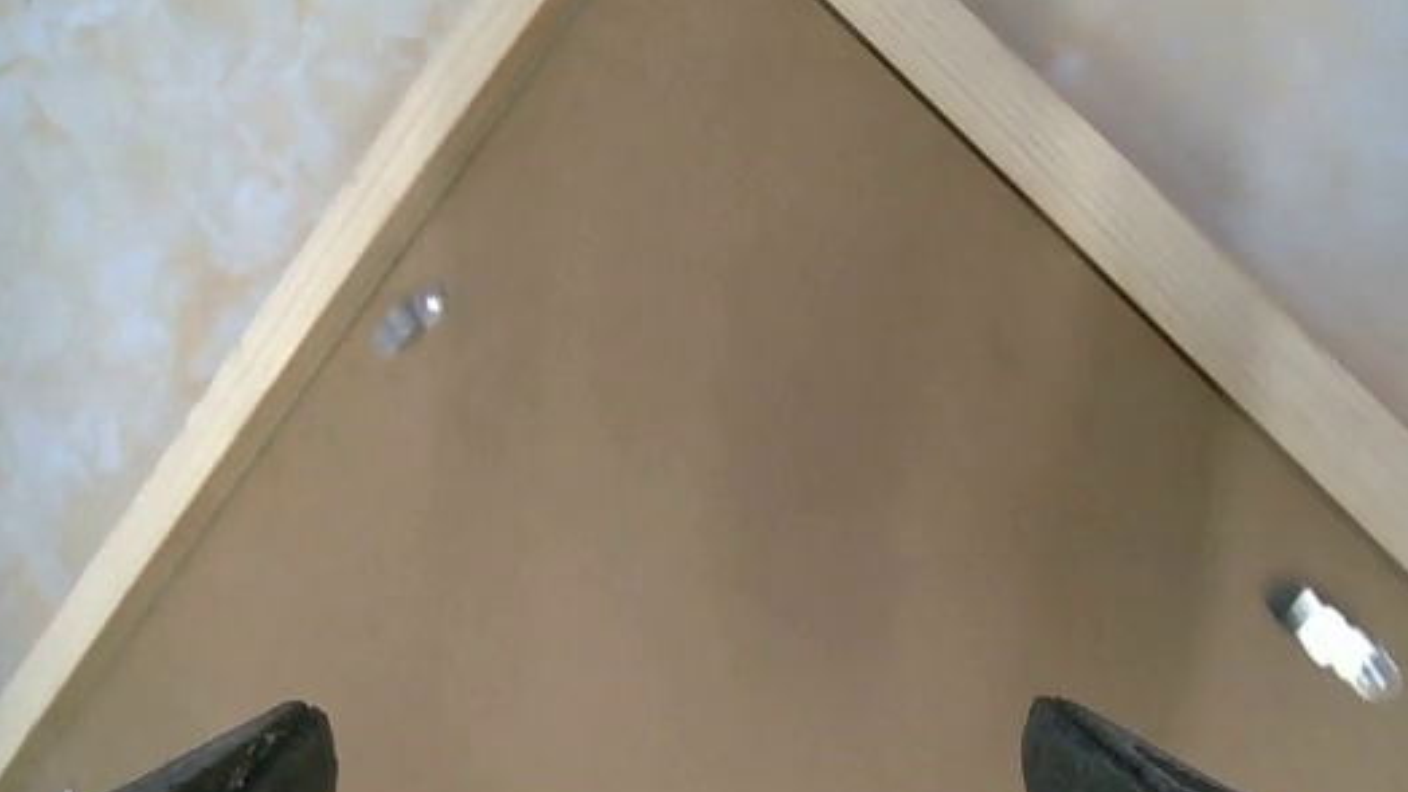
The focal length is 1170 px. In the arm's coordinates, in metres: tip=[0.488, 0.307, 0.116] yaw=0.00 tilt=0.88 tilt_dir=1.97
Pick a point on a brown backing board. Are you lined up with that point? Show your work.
Brown backing board: pixel (788, 487)
Where the gripper would land, going straight down: (887, 630)
Gap right in the picture ≈ -0.021 m
Gap up in the picture ≈ 0.029 m
Picture right, in the arm's axes = (cos(yaw), sin(yaw)) = (cos(0.00), sin(0.00)) = (1.000, 0.000)
Picture up, in the arm's axes = (-sin(yaw), cos(yaw)) = (0.000, 1.000)
Move = gap right * picture right + gap up * picture up = -0.021 * (1.000, 0.000) + 0.029 * (0.000, 1.000) = (-0.021, 0.029) m
Target = tip + move = (0.488, 0.307) + (-0.021, 0.029) = (0.467, 0.336) m
Distance to move = sqrt((-0.021)^2 + 0.029^2) = 0.036 m
Lined up (within 0.02 m)? 0.036 >= 0.02, so no
